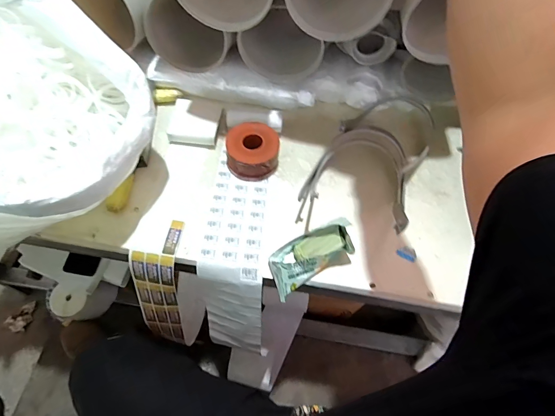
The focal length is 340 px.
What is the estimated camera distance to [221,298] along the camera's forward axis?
57.1 cm

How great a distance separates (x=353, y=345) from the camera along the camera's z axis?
909mm

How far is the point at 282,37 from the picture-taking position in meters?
0.663

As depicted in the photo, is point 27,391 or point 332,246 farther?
point 27,391

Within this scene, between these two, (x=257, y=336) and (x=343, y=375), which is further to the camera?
(x=343, y=375)

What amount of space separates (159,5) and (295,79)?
28.9cm

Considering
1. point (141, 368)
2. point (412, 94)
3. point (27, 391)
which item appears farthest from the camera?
point (27, 391)

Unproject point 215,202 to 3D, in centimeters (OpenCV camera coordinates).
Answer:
(-11.2, -1.0, 60.0)

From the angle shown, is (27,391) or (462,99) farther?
(27,391)

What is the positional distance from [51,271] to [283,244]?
60.3 cm

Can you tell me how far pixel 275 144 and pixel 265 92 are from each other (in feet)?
0.485

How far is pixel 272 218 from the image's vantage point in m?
0.590

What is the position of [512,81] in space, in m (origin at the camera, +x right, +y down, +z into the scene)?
(0.176, -0.095, 0.259)

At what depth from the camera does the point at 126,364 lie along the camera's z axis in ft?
1.645

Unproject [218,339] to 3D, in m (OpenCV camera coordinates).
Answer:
(-0.118, 0.259, 0.658)

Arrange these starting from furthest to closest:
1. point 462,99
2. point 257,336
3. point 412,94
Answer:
point 412,94, point 257,336, point 462,99

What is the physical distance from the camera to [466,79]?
295 millimetres

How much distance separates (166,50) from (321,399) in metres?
0.886

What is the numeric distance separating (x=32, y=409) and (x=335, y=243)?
83.9 cm

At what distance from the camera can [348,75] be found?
2.381 ft

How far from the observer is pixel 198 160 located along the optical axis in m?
0.645

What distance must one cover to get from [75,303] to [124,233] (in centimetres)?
42.7

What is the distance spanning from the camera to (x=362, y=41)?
32.13 inches
